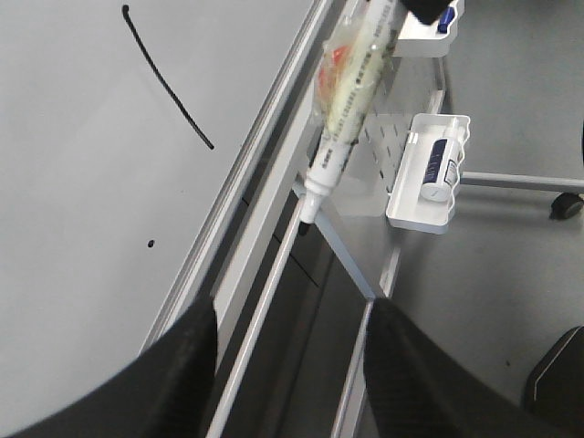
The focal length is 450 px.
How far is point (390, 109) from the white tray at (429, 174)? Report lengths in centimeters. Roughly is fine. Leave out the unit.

11

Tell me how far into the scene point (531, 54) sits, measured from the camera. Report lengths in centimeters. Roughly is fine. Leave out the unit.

124

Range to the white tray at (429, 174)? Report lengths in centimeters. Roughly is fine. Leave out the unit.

62

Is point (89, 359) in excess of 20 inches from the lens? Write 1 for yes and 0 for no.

0

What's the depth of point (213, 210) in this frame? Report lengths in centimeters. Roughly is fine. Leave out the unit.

29

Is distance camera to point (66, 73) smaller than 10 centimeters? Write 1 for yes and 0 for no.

0

